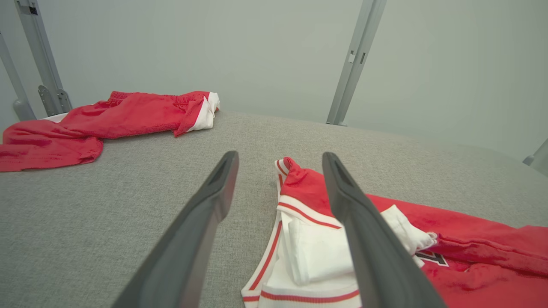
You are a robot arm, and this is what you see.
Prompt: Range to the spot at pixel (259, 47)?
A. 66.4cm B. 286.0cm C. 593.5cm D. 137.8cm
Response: A

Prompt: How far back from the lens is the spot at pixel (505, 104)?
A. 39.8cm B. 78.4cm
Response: B

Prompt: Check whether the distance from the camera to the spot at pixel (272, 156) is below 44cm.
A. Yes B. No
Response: A

